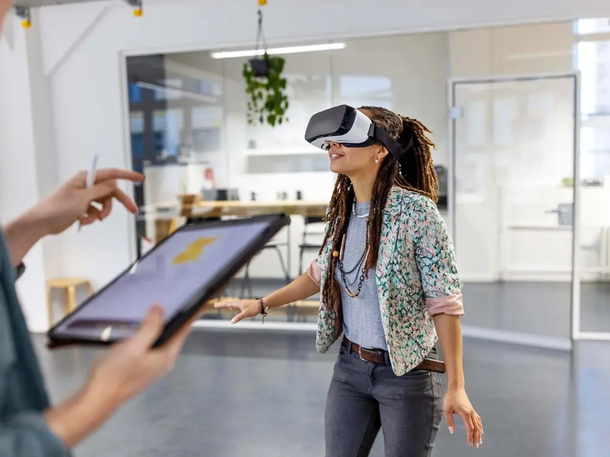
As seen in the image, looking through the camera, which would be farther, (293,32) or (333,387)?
(293,32)

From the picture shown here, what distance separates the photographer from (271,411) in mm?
3330

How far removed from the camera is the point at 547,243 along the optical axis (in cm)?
482

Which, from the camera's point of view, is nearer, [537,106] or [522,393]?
[522,393]

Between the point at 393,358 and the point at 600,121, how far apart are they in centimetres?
431

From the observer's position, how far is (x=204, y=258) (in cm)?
76

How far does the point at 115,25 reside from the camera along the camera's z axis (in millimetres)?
5246

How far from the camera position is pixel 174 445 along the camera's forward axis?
2947 millimetres

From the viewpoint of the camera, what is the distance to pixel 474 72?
519 centimetres

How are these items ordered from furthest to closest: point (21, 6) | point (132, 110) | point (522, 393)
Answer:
point (132, 110) > point (21, 6) > point (522, 393)

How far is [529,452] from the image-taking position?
2777 mm

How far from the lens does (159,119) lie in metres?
5.36

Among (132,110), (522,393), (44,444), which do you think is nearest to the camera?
(44,444)

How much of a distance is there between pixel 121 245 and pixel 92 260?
347 mm

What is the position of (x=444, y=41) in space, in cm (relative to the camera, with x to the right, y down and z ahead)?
(125, -167, 496)

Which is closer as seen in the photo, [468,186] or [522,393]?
[522,393]

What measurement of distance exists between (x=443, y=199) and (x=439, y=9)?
186 cm

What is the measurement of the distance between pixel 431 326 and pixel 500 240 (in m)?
3.76

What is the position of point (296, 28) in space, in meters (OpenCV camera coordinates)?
(-0.08, -1.74, 4.84)

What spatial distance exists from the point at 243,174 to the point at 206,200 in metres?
0.45

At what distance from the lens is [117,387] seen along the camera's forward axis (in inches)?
23.9

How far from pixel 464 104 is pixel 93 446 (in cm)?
403

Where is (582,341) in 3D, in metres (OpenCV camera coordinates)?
(2.34, 0.95, 4.68)
